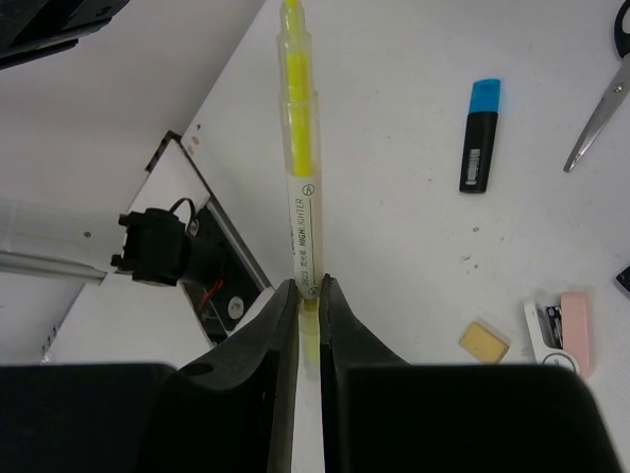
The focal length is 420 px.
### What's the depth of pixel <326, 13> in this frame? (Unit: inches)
22.2 in.

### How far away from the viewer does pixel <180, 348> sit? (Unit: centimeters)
61.1 cm.

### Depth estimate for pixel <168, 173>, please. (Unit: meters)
0.745 m.

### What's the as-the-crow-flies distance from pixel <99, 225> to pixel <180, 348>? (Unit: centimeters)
23.1 cm.

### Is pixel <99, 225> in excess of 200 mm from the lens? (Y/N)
Y.

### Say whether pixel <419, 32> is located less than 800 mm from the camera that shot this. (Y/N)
Y.

